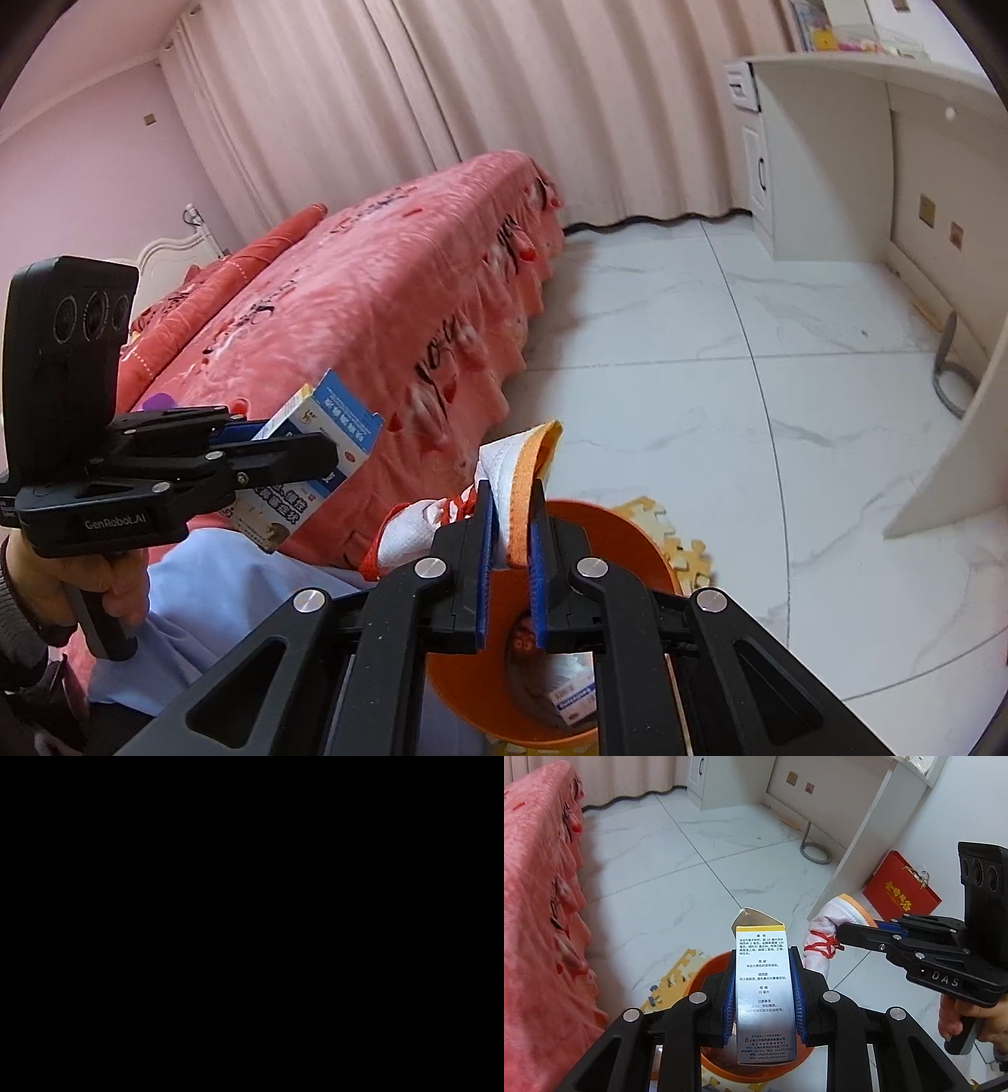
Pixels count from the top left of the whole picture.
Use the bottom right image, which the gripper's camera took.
Give me the width of the upright medicine box at (765,992), please.
1.0 in
